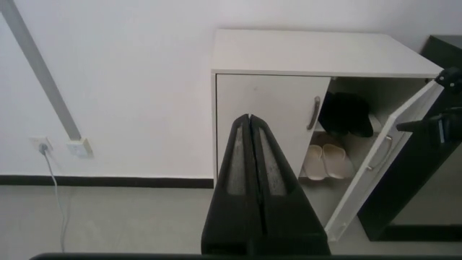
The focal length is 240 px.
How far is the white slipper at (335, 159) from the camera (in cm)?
92.7
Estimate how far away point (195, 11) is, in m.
0.708
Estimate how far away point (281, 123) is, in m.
0.607
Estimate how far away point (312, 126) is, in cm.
61.0
